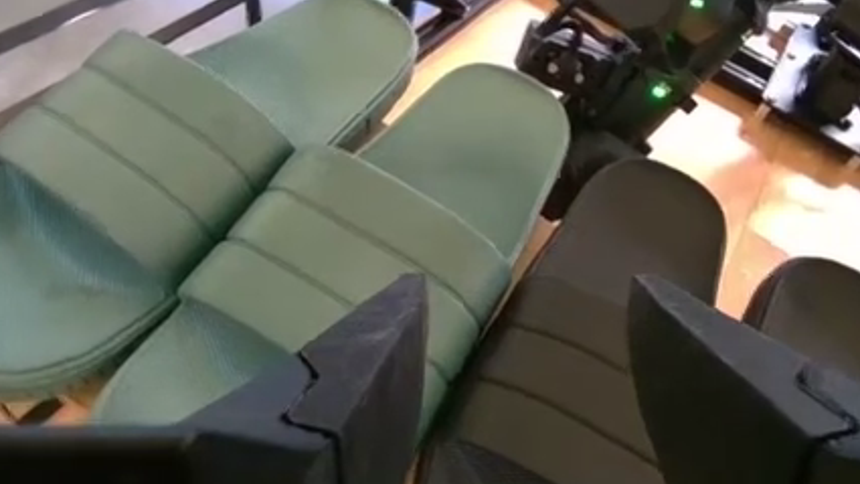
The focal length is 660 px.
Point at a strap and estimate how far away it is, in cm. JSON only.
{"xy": [146, 144], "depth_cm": 21.2}
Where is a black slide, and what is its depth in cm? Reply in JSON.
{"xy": [537, 470], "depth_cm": 19.2}
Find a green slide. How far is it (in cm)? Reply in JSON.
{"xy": [55, 254], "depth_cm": 21.0}
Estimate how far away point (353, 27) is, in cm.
31.5
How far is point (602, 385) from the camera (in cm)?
20.5
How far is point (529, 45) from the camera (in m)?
0.409
